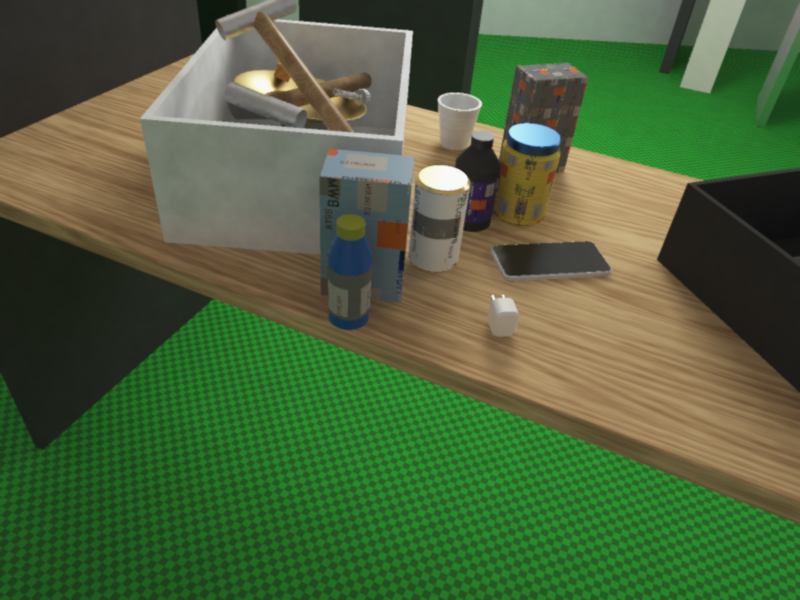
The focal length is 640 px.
Nearer to camera: the point at 745,424, or the bottle at 481,180? -> When the point at 745,424 and the bottle at 481,180 are compared by distance to the camera, the closer is the point at 745,424.
how much farther is the point at 205,342 compared to the box at 547,101 -> The difference in camera distance, the point at 205,342 minus the box at 547,101, is 63.4 cm.
Need the closer of the cup at 456,120 and the point at 703,305 to the camera. -> Between the point at 703,305 and the cup at 456,120, the nearer to the camera turns out to be the point at 703,305.
Give the depth of the point at 553,210 relative to the camera. -> The image puts the point at 553,210 at a depth of 96.7 cm.
Farther one, the point at 204,262 or the point at 388,7? -> Between the point at 204,262 and the point at 388,7, the one lying at greater depth is the point at 388,7.
For this image, determine the depth of the point at 69,132. -> The range from the camera to the point at 69,132 is 105.1 cm.
